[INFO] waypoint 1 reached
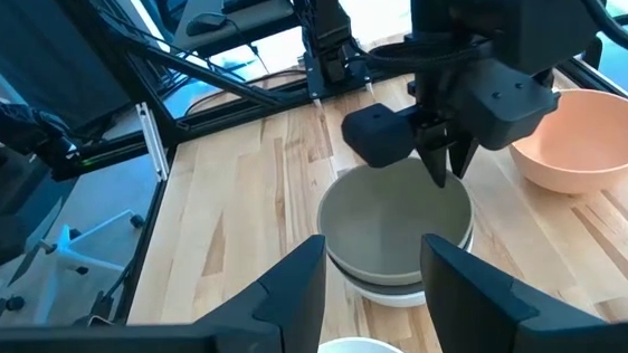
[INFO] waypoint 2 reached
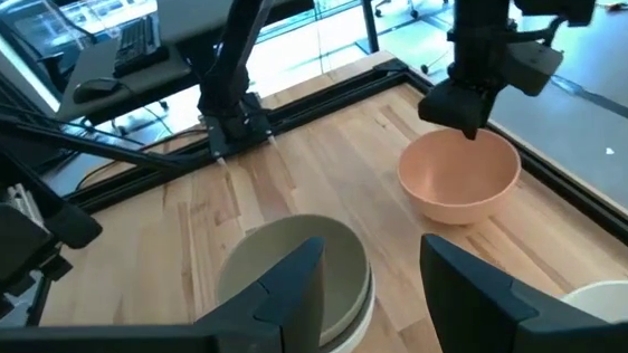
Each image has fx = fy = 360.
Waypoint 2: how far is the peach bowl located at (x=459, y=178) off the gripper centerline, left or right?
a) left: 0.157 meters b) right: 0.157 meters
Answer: b) right: 0.157 meters
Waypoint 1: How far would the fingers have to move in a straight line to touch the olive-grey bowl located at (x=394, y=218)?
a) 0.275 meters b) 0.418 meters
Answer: a) 0.275 meters
